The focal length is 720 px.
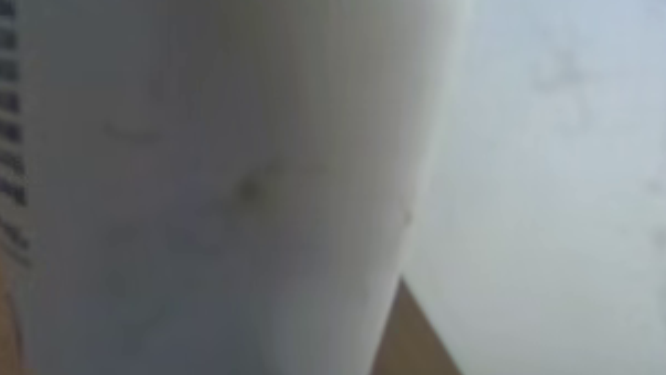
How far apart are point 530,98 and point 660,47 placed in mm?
43

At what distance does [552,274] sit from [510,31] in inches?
5.81

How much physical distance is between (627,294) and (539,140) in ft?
0.347

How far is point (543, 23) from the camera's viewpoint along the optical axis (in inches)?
8.94

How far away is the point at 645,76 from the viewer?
235 millimetres

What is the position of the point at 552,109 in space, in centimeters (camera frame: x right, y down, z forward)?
(7.1, -2.7, 25.8)

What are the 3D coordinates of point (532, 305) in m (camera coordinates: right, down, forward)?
(0.092, 0.055, 0.374)

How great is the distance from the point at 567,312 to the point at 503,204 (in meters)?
0.087

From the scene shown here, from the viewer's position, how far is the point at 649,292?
334mm

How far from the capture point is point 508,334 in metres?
0.408

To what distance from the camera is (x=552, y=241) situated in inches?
12.77

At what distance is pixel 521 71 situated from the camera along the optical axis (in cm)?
24.6

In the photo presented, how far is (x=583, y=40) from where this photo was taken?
0.751 ft

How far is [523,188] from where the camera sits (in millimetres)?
299

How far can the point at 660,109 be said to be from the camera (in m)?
0.245

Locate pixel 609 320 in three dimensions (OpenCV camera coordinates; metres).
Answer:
(0.122, 0.060, 0.364)
